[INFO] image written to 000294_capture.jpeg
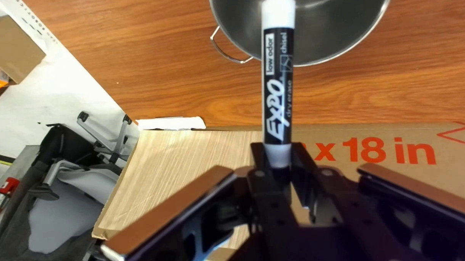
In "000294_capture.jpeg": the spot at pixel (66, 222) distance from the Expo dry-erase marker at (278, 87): 1.993 m
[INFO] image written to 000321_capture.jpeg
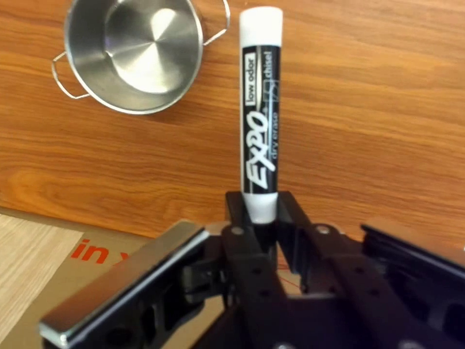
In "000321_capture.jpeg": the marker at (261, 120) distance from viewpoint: 0.152 m
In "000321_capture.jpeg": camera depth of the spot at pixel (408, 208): 0.339 m
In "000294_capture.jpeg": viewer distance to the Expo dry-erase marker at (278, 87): 0.150 m
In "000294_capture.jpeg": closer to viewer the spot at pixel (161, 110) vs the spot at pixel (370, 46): the spot at pixel (370, 46)
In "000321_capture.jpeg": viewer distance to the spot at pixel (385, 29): 0.285 m
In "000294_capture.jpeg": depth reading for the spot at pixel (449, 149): 0.276 m
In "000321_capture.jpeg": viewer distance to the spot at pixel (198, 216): 0.360 m
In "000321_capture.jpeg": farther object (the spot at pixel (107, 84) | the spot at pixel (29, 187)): the spot at pixel (29, 187)
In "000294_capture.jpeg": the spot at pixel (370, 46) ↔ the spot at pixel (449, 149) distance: 0.137 m
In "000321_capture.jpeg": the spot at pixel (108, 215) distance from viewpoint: 0.367 m
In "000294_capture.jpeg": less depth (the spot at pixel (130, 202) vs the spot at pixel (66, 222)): the spot at pixel (130, 202)
